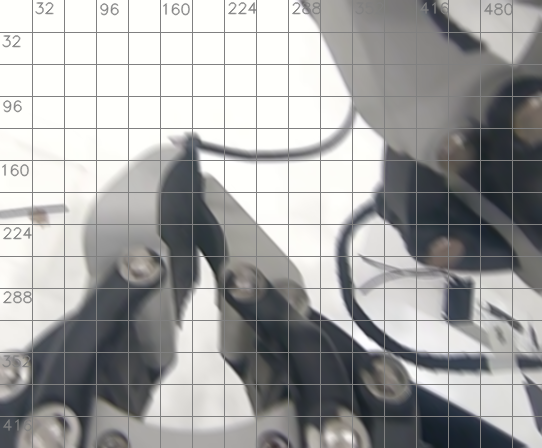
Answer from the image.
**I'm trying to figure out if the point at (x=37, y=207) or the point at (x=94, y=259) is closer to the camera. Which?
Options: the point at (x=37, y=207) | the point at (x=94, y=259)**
the point at (x=94, y=259)

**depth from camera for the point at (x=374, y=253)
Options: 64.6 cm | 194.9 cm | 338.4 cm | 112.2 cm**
112.2 cm

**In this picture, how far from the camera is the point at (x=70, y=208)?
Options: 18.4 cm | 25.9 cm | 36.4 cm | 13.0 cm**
25.9 cm

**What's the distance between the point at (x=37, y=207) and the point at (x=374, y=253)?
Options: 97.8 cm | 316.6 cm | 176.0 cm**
97.8 cm

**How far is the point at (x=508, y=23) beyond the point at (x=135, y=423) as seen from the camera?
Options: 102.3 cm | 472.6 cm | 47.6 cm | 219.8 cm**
219.8 cm

